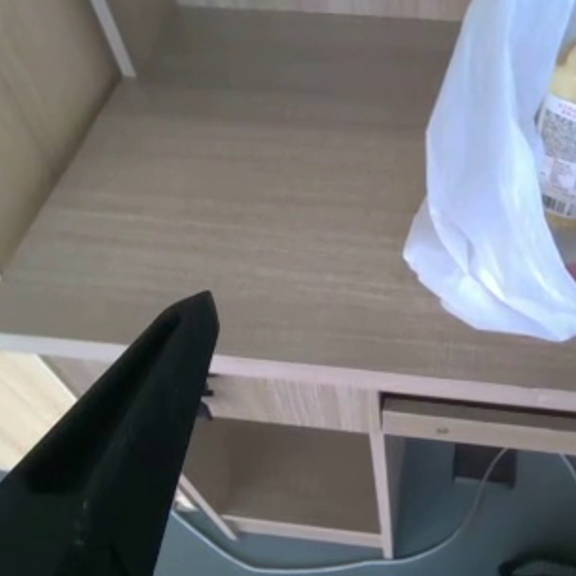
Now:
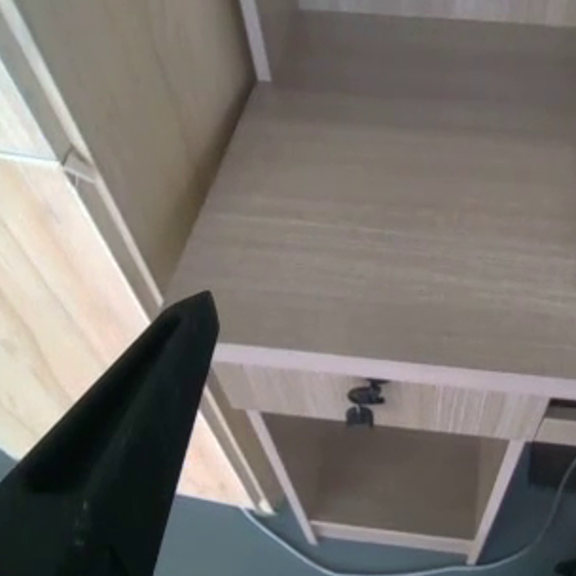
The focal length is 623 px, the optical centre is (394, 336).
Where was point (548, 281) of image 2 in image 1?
[372, 273]
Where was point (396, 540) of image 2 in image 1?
[312, 535]
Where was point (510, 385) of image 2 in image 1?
[319, 376]
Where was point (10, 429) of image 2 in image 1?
out of view
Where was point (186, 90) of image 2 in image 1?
[27, 86]
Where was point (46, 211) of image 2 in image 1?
out of view
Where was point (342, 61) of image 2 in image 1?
[210, 58]
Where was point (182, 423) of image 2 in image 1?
on the gripper
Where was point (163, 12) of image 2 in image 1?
out of view
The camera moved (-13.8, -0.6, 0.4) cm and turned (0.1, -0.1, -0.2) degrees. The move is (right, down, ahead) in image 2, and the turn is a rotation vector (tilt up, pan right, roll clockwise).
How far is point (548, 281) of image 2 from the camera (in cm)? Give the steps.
In image 1: (372, 273)
Lens distortion: small
Without the rotation = (372, 273) rotated by (-0.1, 0.1, 0.2) degrees = (373, 274)
Disparity in x = 373 - 548 = -175 px
Pixels from centre = 373 - 394 = -21 px
Depth = (focal length * move right - pixels from centre * move ahead) / disparity = (623 * (-13.8) - (-21) * 0.4) / (-175) = (-8597.4 - (-8.4)) / (-175) = -8589 / (-175) = 49.1 cm
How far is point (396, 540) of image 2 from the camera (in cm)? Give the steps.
In image 1: (312, 535)
Lens distortion: small
Without the rotation = (312, 535) rotated by (-0.1, 0.1, 0.2) degrees = (312, 536)
Disparity in x = 312 - 396 = -84 px
Pixels from centre = 312 - 394 = -82 px
Depth = (focal length * move right - pixels from centre * move ahead) / disparity = (623 * (-13.8) - (-82) * 0.4) / (-84) = (-8597.4 - (-32.8)) / (-84) = -8564.6 / (-84) = 102.0 cm
